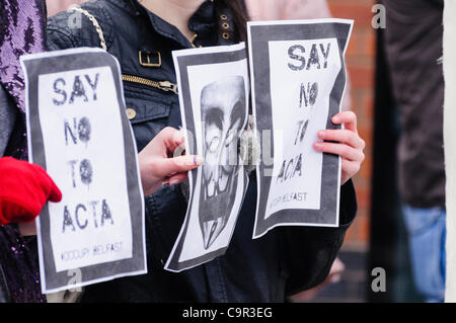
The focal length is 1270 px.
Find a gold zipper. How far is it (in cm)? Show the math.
Pixel: (151, 83)
Edges: (122, 76), (176, 89)
Span in the image = sqrt((176 - 122)^2 + (89 - 76)^2) = 56 px
Real span: about 7.6 cm
Depth = focal length * real span / span in the image = 1270 * 7.6 / 56 = 172.4 cm
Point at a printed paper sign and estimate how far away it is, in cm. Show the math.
Pixel: (84, 168)
Edges: (70, 51), (96, 281)
Span in the image = sqrt((96 - 70)^2 + (281 - 51)^2) = 231 px
Real span: about 29.2 cm
Depth = focal length * real span / span in the image = 1270 * 29.2 / 231 = 160.5 cm
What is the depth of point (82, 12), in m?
1.69
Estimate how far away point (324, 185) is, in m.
1.76
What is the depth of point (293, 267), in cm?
188.1
